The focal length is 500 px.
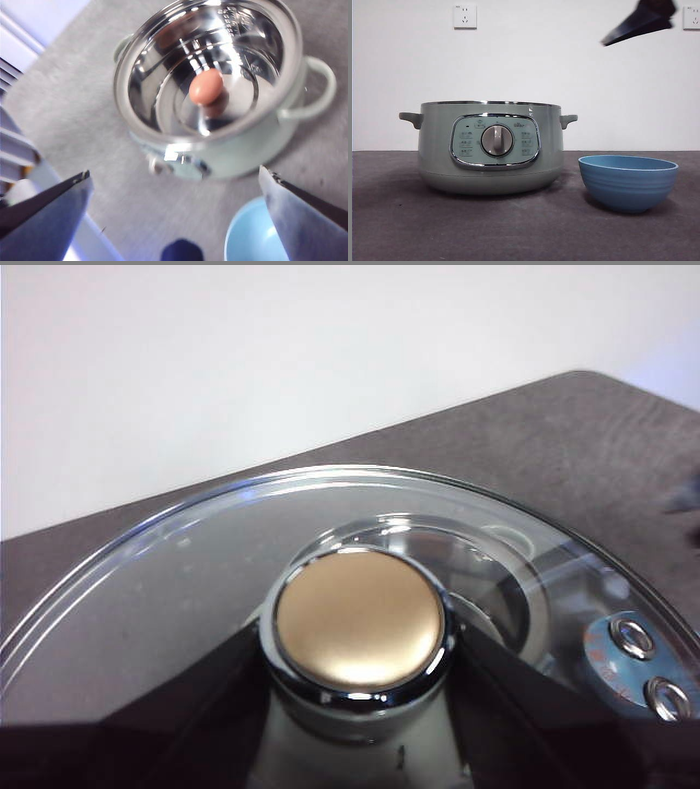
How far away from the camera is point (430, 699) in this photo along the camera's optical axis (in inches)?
3.77

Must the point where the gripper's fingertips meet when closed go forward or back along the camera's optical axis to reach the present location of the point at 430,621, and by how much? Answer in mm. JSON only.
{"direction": "back", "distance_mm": 34}

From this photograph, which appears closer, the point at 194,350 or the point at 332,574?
the point at 332,574

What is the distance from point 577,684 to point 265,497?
0.430ft

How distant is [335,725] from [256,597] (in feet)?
0.287

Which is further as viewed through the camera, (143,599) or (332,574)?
(143,599)

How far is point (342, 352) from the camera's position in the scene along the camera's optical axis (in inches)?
32.76

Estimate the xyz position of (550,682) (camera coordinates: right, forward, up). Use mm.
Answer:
(35, 92, -29)

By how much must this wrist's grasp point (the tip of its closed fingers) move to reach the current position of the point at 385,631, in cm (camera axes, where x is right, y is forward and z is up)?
(0.5, -3.6, 0.6)

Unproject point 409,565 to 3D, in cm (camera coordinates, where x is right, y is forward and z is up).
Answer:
(1.2, 11.1, -0.9)

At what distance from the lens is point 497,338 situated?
3.145ft

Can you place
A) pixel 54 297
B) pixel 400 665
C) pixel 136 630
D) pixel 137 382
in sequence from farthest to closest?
pixel 137 382, pixel 54 297, pixel 136 630, pixel 400 665

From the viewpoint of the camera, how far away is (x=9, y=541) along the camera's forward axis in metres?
0.777

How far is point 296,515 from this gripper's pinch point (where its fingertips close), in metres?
0.075

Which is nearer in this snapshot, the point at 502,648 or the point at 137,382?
the point at 502,648

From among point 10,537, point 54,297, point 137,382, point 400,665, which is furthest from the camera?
point 10,537

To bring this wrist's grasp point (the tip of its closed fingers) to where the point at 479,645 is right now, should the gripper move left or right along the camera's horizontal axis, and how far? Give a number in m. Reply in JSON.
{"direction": "right", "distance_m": 0.026}

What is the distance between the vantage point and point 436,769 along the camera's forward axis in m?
0.108

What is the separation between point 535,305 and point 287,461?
563mm

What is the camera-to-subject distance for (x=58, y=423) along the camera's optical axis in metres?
0.702

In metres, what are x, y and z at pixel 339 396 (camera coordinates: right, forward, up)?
(-0.033, 0.879, 0.233)

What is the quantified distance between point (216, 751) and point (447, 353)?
3.071ft

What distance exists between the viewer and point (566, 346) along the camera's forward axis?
105.3 cm

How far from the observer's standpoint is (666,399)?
95.6 cm

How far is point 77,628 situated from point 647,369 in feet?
4.605

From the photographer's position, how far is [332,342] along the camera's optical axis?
2.660ft

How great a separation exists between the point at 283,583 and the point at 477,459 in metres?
0.780
